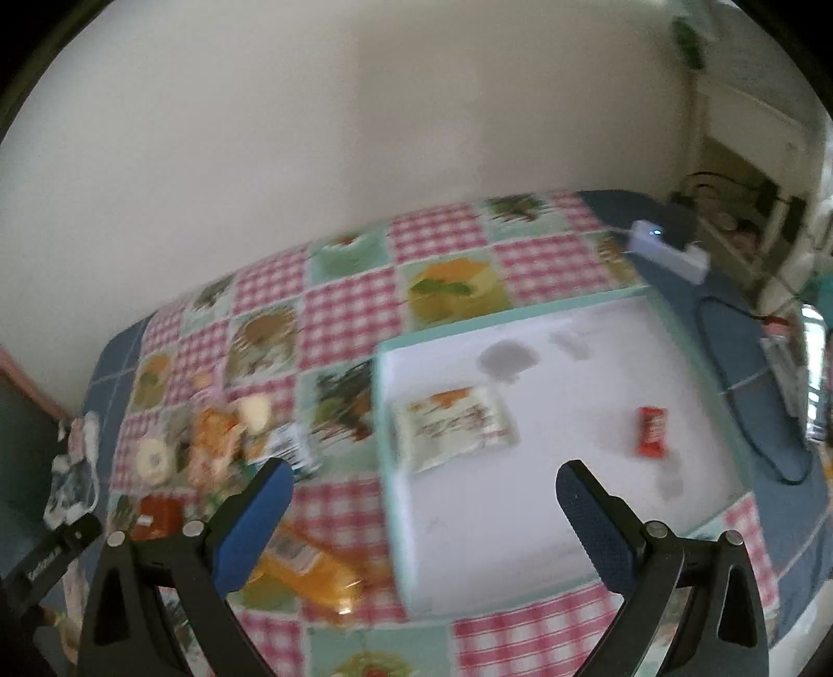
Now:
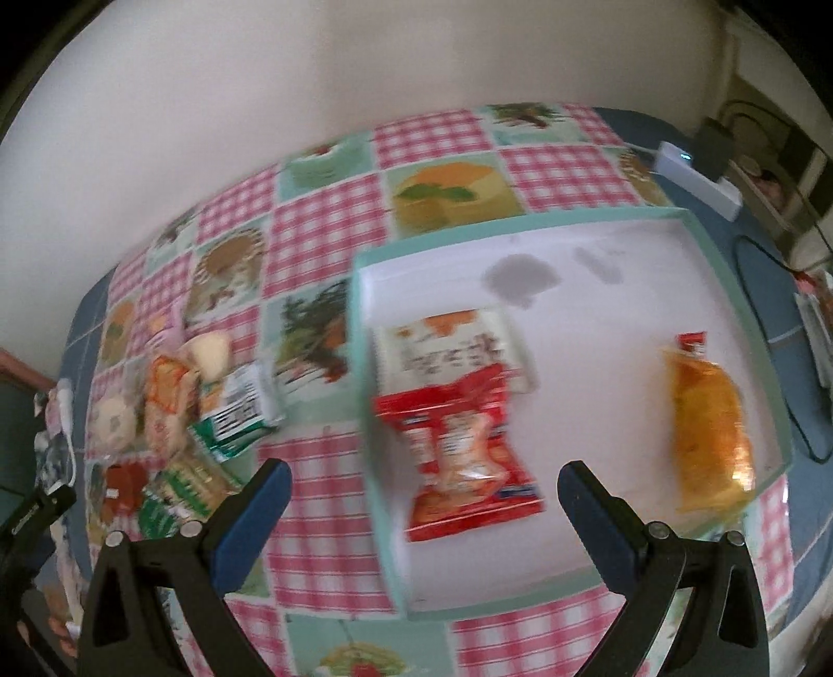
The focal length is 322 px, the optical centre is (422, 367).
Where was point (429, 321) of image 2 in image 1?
[436, 397]
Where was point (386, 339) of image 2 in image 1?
[403, 410]
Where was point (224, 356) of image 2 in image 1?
[267, 415]
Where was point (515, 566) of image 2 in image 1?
[503, 581]
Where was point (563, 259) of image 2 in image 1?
[542, 342]
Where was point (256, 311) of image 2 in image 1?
[293, 380]
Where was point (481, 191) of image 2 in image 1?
[478, 286]
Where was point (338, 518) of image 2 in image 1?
[361, 546]
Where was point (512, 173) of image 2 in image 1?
[503, 267]
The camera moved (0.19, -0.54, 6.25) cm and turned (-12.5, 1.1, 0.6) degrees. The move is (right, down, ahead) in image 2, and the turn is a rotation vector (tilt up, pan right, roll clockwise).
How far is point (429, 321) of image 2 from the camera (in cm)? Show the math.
Match in image 1: (436, 397)
Lens distortion: small
With the camera's turn undone = (436, 397) rotated by (12.5, -1.1, -0.6) degrees = (430, 326)
Shift in y = 326 - 321 = 5 px, too small to triangulate
Depth ≈ 19.0 cm
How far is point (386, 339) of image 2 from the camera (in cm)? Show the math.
Match in image 1: (403, 410)
Lens distortion: small
With the camera's turn undone = (403, 410) rotated by (12.5, -1.1, -0.6) degrees = (397, 340)
Shift in x = 397 - 386 = 11 px
Pixels from centre = 397 - 422 = -25 px
Depth = (focal length × move right - pixels from centre × move ahead) / shift = (322 × 0.19 - (-25) × 6.25) / 11 = (61.18 - (-156.25)) / 11 = 217.43 / 11 = 19.8 cm
